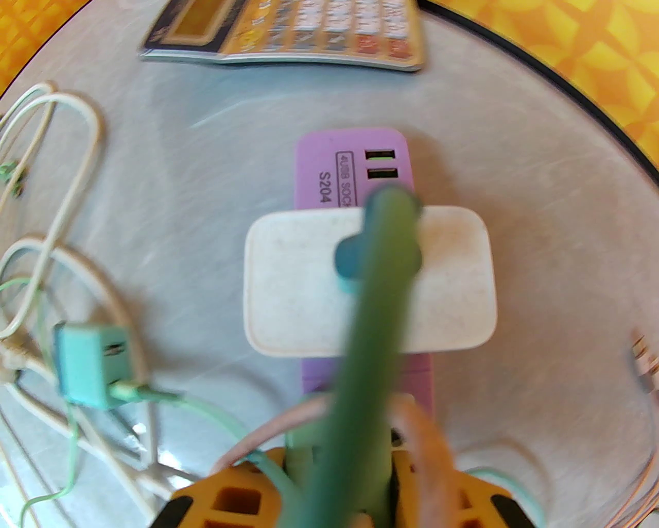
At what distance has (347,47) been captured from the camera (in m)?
0.173

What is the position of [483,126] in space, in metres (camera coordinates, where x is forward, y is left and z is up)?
(0.178, -0.092, 0.095)

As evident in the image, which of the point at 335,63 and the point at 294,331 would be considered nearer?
the point at 294,331

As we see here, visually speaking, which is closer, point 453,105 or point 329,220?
point 329,220

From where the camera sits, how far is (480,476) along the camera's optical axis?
5.50 inches

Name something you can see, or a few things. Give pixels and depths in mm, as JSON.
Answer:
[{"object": "white charger", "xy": [288, 289], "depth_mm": 73}, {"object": "green plug", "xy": [304, 454], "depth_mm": 76}, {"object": "purple socket strip", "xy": [350, 165], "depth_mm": 137}]

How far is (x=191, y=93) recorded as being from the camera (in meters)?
0.192

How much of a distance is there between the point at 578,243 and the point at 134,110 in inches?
12.08

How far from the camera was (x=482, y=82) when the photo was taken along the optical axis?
0.186 m

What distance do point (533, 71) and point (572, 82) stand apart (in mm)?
35

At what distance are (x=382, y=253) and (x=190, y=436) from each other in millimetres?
142

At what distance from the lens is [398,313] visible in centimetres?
6.6

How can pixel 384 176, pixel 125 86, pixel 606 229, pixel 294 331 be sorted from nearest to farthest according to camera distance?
pixel 294 331
pixel 384 176
pixel 606 229
pixel 125 86

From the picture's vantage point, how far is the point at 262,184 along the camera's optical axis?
6.88 inches

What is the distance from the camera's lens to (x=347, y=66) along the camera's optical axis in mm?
190

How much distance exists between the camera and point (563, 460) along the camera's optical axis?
0.451 ft

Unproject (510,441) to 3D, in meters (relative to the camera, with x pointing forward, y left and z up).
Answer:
(0.143, -0.090, -0.080)
